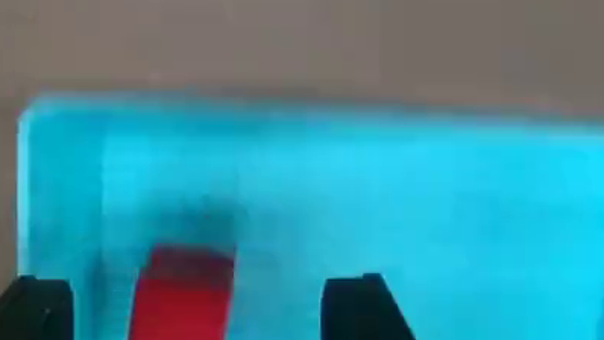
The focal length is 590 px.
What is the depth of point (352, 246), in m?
0.339
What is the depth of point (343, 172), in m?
0.331
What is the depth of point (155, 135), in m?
0.329
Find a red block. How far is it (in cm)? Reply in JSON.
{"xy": [182, 305], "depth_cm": 29.2}
